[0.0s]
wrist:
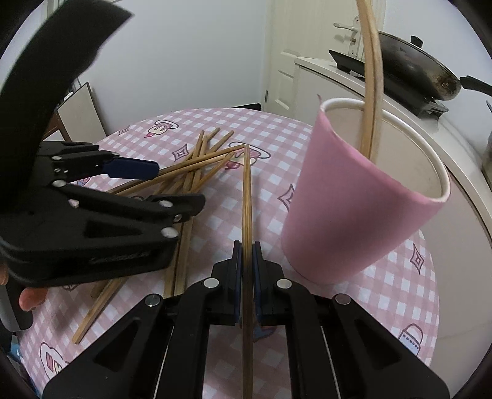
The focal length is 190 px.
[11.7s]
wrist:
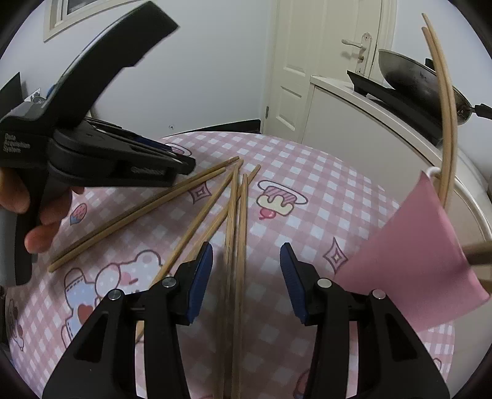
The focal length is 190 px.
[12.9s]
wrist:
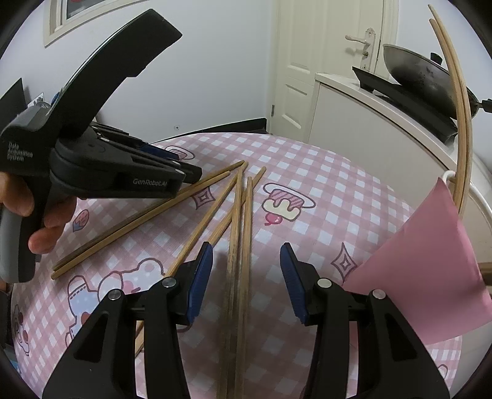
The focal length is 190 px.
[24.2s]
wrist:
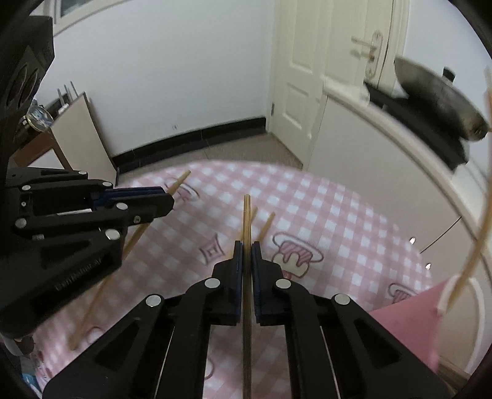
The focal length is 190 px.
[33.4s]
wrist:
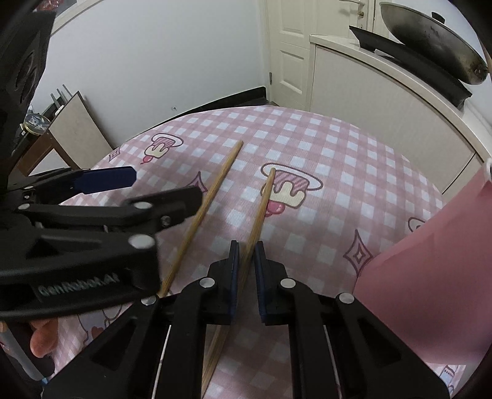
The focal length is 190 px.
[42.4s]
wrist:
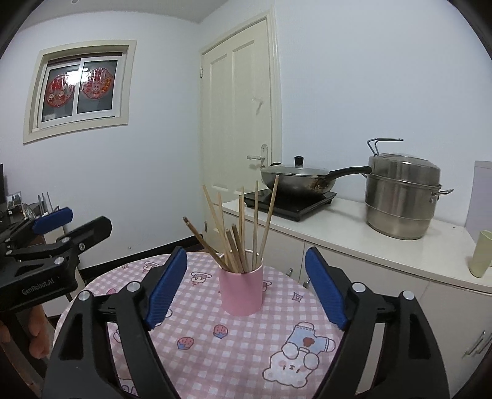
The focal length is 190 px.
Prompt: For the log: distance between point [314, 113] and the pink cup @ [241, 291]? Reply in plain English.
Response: Estimated: 0.930 m.

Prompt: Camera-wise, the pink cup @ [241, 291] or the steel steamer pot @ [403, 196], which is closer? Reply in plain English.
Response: The pink cup is the nearer one.

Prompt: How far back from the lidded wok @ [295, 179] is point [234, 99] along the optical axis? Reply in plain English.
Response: By about 0.658 m.

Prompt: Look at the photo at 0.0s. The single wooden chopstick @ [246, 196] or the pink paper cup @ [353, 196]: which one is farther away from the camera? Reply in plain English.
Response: I'd go with the single wooden chopstick.

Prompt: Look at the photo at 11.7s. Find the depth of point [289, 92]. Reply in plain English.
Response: It's about 1.173 m away.

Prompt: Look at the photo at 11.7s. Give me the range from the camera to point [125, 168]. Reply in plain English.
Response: About 0.083 m from the camera.

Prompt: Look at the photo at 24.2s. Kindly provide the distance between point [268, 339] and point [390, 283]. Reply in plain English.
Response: Roughly 0.142 m.

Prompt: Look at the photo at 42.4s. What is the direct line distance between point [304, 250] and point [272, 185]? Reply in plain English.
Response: Around 0.297 m.

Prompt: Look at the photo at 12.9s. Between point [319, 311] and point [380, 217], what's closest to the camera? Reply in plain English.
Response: Point [319, 311] is the nearer one.

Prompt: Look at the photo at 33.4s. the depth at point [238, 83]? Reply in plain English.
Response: About 1.340 m from the camera.

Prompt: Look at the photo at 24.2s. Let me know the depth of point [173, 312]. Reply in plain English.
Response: 0.064 m, roughly.

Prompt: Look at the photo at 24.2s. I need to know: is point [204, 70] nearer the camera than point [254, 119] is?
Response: Yes.

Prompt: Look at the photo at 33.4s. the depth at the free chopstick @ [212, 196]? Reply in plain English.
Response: It's 0.155 m away.

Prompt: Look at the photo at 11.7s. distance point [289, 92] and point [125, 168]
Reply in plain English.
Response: It's about 1.370 m.

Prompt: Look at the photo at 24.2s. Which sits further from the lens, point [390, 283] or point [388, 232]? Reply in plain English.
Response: Point [388, 232] sits farther back.

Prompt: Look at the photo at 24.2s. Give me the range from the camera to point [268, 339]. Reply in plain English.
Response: Point [268, 339] sits about 0.125 m away.

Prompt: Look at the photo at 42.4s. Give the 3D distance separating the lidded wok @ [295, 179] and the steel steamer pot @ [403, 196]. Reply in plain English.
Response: Roughly 0.365 m.

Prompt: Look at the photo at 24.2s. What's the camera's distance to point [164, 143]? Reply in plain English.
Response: I'd say 1.380 m.

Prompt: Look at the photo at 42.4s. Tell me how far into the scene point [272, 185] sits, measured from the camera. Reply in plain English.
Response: That's 0.725 m.

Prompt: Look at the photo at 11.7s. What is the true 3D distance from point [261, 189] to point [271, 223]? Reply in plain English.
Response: About 0.042 m.

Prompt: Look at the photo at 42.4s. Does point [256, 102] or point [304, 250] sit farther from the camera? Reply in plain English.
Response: Point [256, 102] is more distant.

